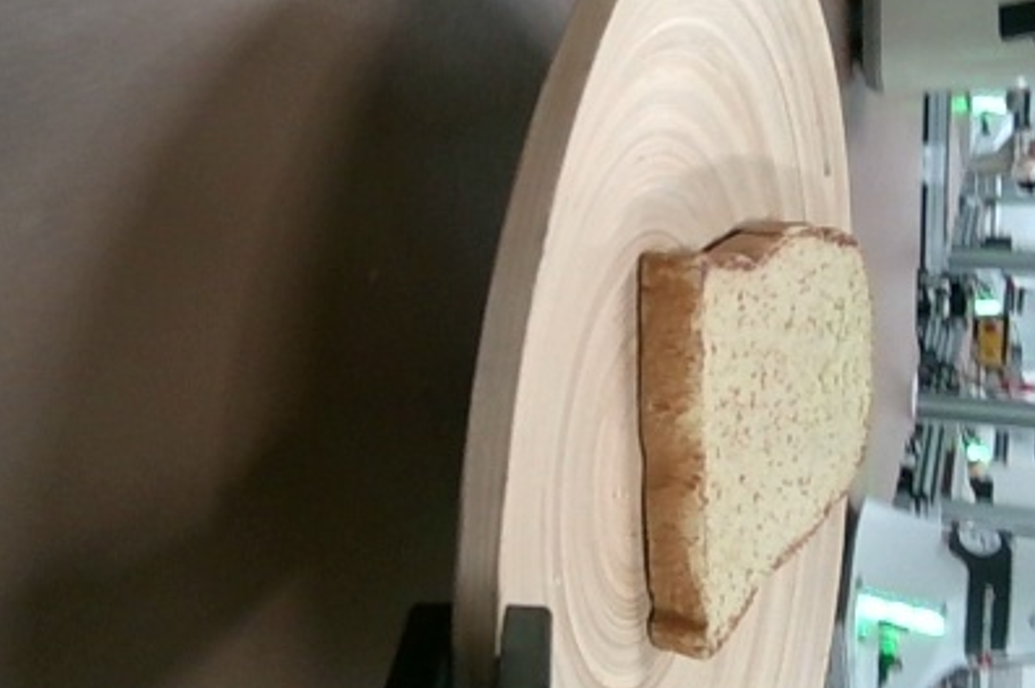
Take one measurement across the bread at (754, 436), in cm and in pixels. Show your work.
Actual span ~ 9.9 cm
Edge pixels: (754, 225), (754, 598)
Span in the image = 598 - 225 = 373 px
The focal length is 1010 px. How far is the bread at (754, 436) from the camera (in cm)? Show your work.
Distance = focal length * actual span / span in the image = 1010 * 9.9 / 373 = 26.8 cm
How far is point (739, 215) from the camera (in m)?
0.28
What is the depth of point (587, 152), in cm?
19.6
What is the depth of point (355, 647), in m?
0.23
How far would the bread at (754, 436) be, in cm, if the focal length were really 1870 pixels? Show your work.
Distance = focal length * actual span / span in the image = 1870 * 9.9 / 373 = 49.6 cm
